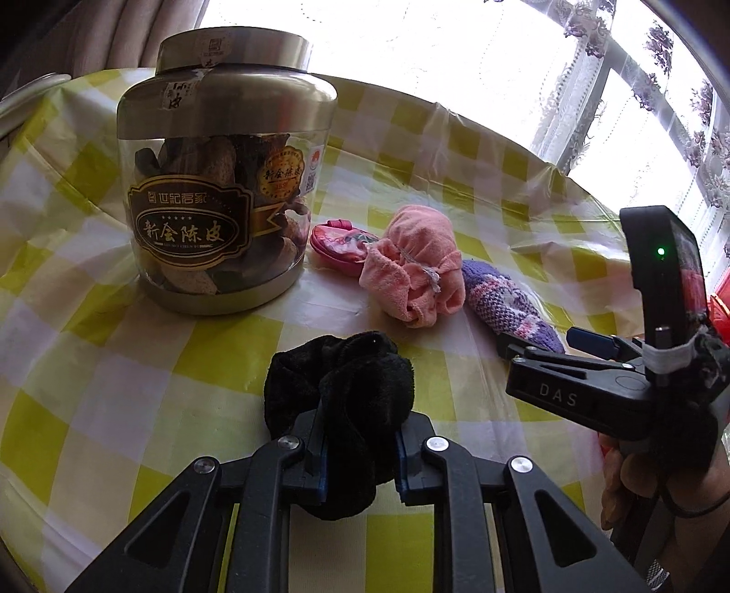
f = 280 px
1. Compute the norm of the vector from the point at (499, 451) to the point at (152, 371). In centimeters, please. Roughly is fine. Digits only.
21
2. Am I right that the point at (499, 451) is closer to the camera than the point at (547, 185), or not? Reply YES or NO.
YES
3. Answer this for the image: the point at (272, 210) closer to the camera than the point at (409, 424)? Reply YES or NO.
NO
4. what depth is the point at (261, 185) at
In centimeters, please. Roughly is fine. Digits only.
12
